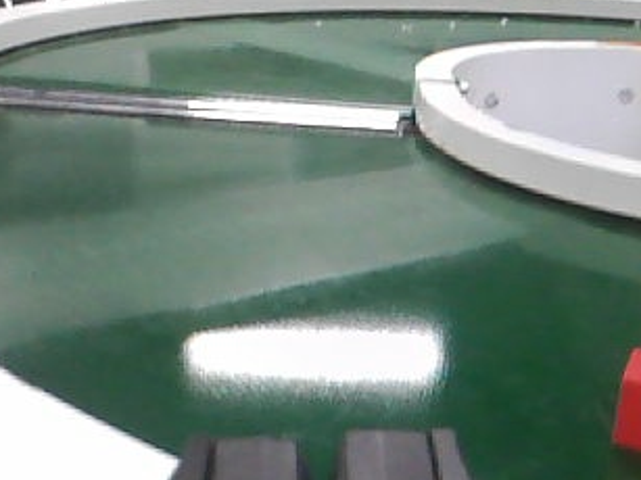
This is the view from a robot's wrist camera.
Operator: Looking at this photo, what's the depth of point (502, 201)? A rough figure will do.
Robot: The depth is 81 cm.
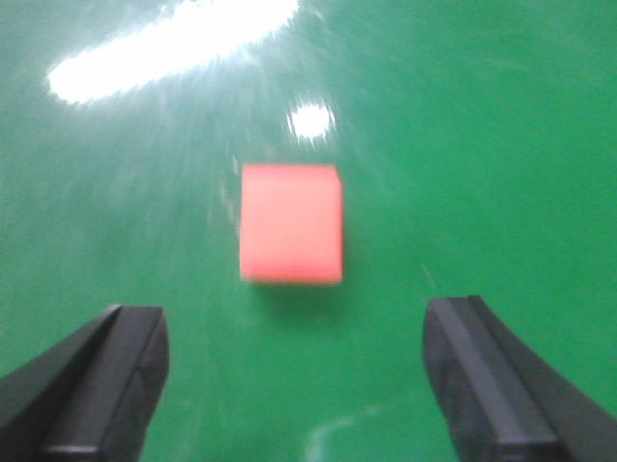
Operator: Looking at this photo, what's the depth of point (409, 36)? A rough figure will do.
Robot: The depth is 23 cm.
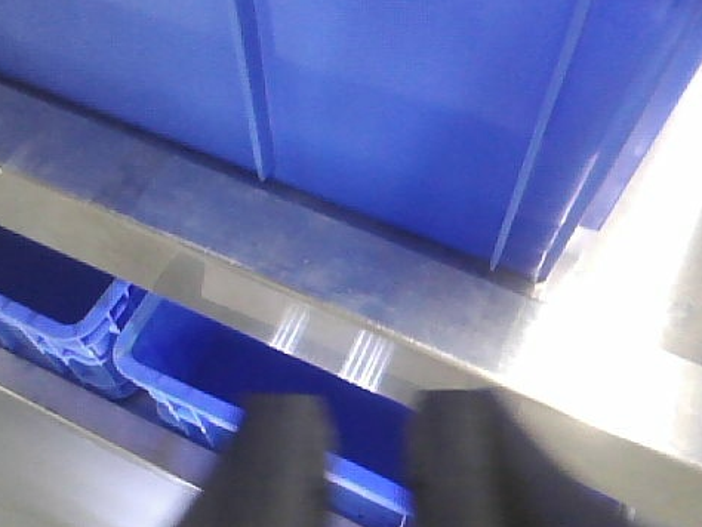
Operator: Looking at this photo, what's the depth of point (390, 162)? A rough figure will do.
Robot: The depth is 27 cm.
